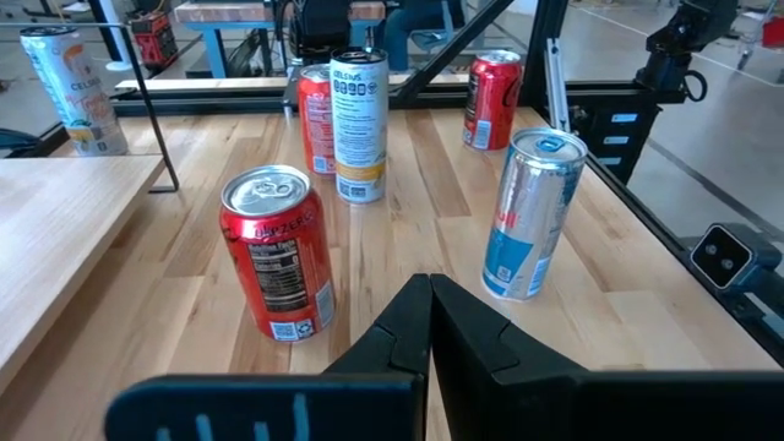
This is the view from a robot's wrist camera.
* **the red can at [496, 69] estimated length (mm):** 123
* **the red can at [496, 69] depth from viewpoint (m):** 0.486
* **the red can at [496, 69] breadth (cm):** 6.1
